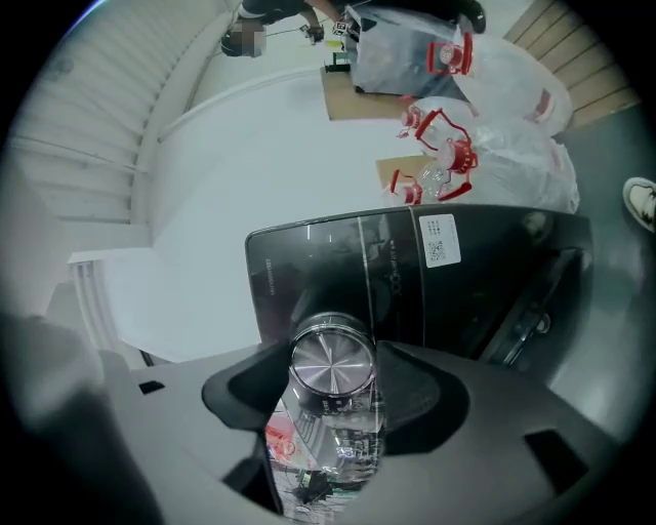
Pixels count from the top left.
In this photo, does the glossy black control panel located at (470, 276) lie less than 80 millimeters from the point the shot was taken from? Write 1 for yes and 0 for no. 0
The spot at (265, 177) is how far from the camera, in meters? Approximately 0.872 meters.
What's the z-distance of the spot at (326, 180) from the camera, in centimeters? Depth: 85.9 centimeters.
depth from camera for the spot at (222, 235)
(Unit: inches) Around 36.0 inches.
